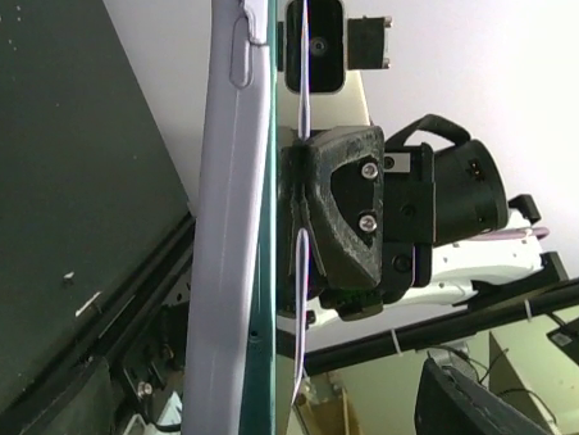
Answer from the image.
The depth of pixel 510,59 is 0.695 metres.
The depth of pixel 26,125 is 0.409 metres.
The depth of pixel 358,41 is 0.225 metres.
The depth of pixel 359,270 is 0.185 metres.
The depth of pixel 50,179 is 0.419 metres.
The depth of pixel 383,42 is 0.227 metres.
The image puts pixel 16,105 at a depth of 0.404 metres.
